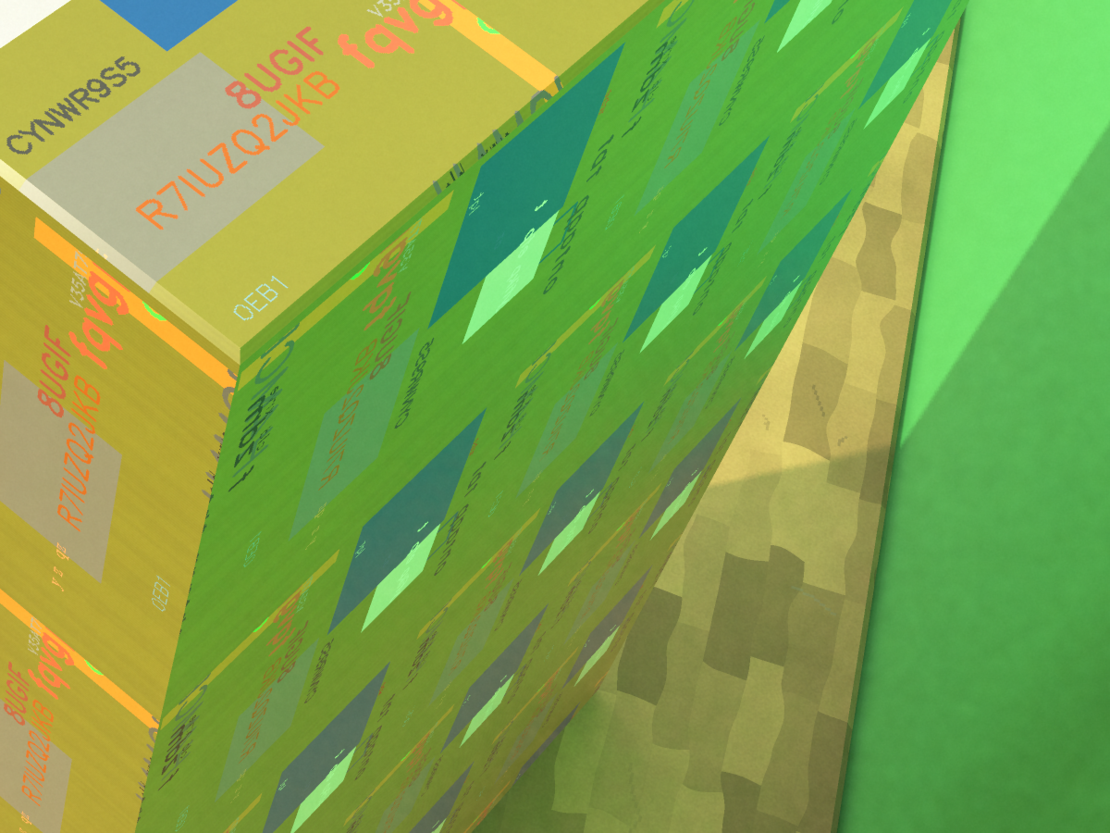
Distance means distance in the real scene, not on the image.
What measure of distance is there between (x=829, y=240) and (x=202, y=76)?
8.56 inches

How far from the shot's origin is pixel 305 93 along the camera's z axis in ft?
0.681

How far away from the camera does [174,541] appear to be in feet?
0.708

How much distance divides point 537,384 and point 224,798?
0.209 feet

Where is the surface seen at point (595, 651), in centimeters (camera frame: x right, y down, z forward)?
(0.9, 5.0, 50.4)

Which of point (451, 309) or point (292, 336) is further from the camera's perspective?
point (451, 309)

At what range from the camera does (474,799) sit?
49.5 cm

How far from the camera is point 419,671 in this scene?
1.134 ft

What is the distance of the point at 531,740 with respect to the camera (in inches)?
20.14

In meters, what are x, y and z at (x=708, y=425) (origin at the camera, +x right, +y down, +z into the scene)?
(0.028, 0.002, 0.430)

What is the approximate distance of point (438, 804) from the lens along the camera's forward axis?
0.454m

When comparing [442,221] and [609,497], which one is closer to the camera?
[442,221]

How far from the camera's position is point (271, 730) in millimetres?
288

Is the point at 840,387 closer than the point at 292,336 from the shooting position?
No

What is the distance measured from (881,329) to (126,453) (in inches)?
17.68

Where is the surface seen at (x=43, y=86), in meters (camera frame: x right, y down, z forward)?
(-0.043, -0.028, 0.201)

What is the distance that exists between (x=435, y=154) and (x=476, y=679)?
0.655ft

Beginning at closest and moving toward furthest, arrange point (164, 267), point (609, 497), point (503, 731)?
1. point (164, 267)
2. point (609, 497)
3. point (503, 731)

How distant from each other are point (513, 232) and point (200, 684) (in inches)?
2.26

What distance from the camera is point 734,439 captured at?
0.608 m

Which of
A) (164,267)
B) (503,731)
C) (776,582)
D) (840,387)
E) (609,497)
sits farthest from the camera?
(840,387)

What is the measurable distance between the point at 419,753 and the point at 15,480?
17.7 centimetres

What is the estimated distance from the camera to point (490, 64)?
0.215 metres
